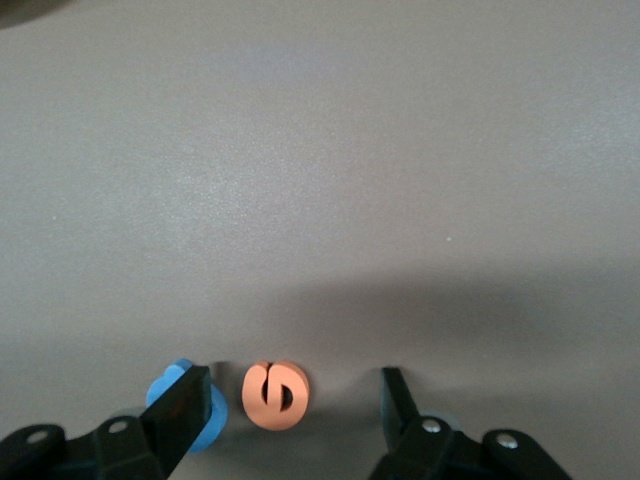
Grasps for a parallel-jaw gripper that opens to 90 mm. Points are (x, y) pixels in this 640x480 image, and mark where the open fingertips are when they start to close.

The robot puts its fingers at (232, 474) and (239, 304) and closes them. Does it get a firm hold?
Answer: No

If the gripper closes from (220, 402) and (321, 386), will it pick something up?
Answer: No

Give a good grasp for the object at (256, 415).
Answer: [[223, 351], [327, 432]]

